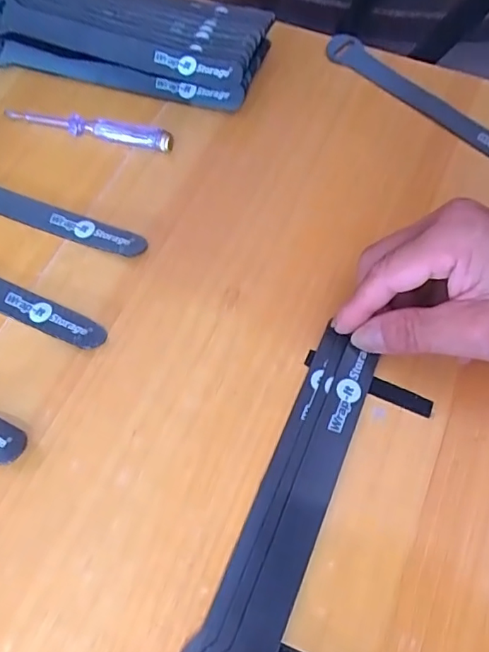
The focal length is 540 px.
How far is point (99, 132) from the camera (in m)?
0.363
